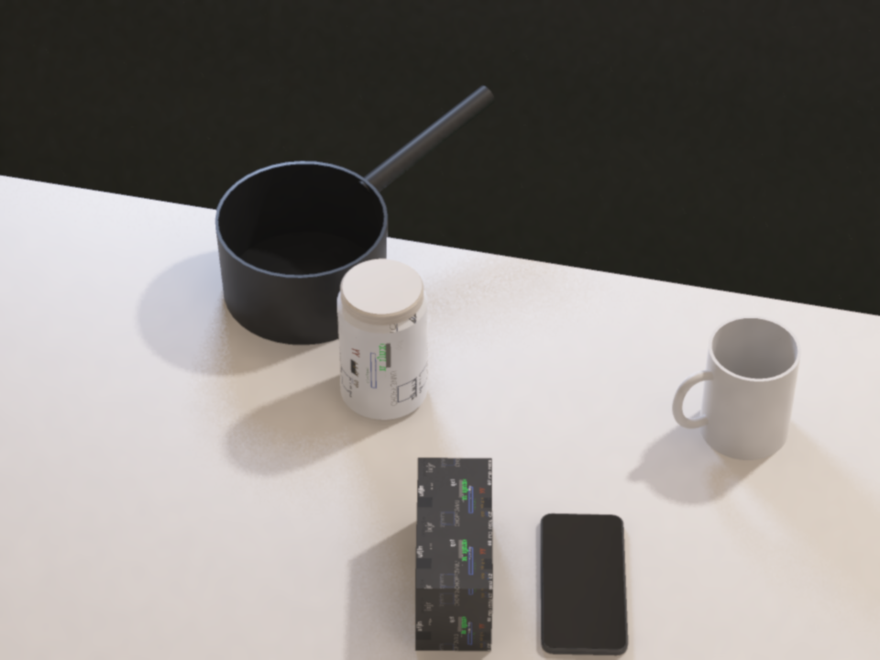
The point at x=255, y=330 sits 8 feet from the camera.
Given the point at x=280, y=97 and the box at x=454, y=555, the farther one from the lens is the point at x=280, y=97.
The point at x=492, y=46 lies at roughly 9 feet from the camera.
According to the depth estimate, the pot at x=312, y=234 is 8 feet from the camera.
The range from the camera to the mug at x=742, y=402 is 7 feet.
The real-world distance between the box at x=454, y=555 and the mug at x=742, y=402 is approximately 1 foot.
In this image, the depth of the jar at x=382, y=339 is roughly 7 feet.
